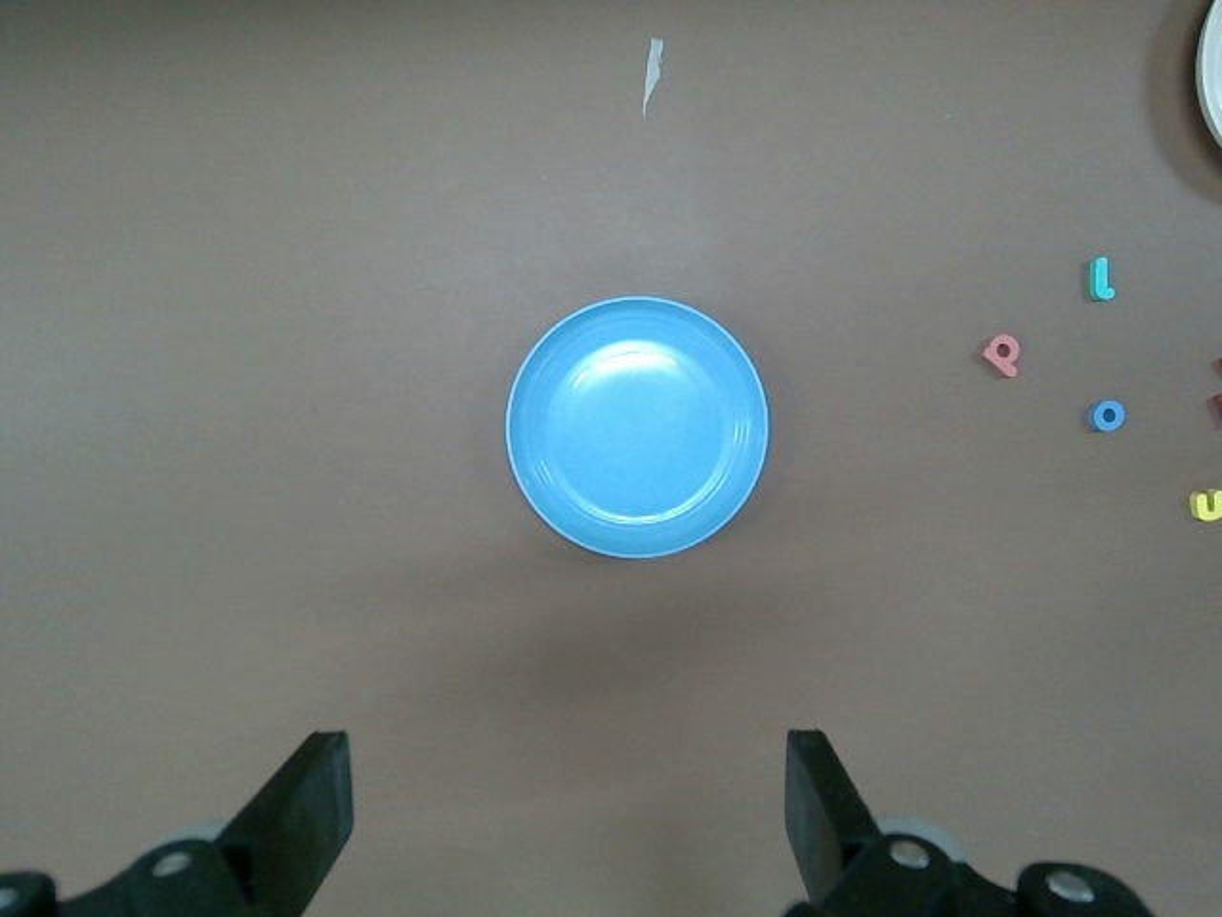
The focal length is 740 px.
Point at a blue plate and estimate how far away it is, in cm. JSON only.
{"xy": [638, 405], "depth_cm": 57.3}
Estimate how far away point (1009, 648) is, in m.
0.614
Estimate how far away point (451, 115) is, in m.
0.546
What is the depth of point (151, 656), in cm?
59.4
